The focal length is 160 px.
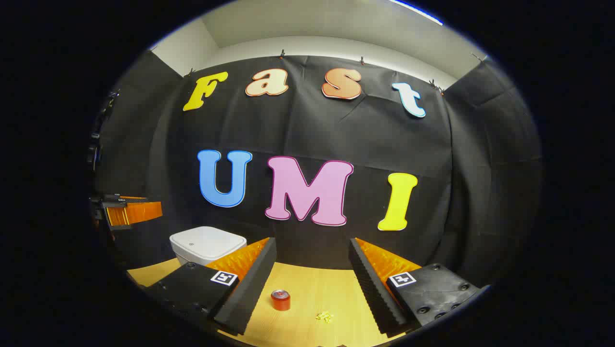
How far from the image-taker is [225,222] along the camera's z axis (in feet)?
2.17

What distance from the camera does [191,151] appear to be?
0.58 m

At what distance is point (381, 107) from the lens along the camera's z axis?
62.3 centimetres

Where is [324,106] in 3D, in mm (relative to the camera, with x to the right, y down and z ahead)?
(77, -346, 636)

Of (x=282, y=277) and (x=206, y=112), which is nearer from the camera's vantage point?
(x=282, y=277)

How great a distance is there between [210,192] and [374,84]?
105.4 centimetres

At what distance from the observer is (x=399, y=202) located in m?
0.57

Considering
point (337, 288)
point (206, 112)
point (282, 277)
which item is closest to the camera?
point (337, 288)

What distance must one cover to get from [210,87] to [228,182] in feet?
2.13

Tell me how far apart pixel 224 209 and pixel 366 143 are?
0.74 metres

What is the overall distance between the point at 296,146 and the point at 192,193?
57.8 cm

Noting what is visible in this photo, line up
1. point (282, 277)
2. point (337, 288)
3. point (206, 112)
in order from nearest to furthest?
1. point (337, 288)
2. point (282, 277)
3. point (206, 112)

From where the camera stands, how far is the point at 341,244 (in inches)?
23.84

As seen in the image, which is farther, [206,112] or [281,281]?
[206,112]

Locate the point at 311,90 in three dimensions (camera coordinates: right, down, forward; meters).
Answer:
(0.017, -0.457, 0.652)

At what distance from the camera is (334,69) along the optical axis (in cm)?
66.4

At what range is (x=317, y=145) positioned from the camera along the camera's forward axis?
611mm

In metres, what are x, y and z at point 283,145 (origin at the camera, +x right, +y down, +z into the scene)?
(-0.098, -0.132, 0.625)

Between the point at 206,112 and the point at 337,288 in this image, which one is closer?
the point at 337,288

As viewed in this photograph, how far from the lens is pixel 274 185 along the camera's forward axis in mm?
618

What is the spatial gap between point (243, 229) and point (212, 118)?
643 millimetres

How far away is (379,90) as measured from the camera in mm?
638

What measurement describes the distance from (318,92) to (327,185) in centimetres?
49.9
